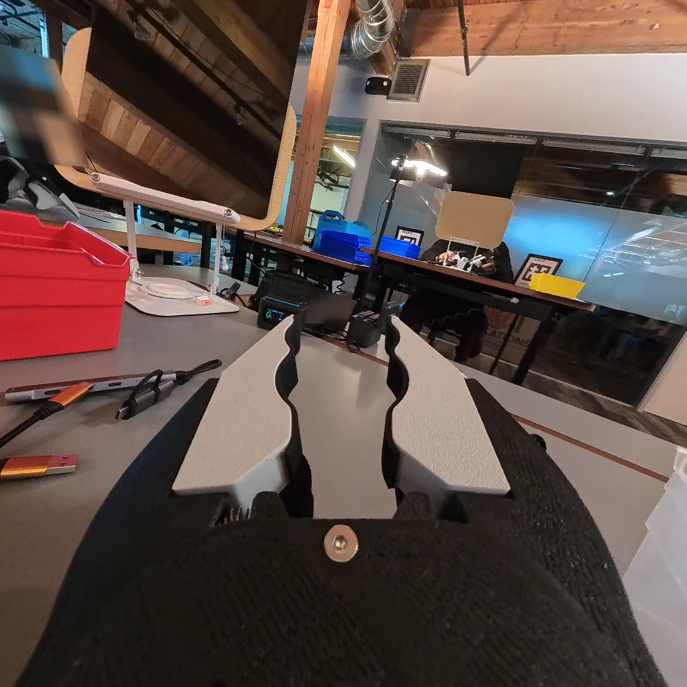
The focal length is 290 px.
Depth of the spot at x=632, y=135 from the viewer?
Approximately 2.7 m.
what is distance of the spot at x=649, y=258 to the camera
Looks like 2.8 m.
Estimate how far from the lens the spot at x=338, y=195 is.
Somewhere near 4.2 m.
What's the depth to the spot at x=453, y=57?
The depth is 3.2 m.
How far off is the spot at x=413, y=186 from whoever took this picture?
Estimated at 3.6 m.
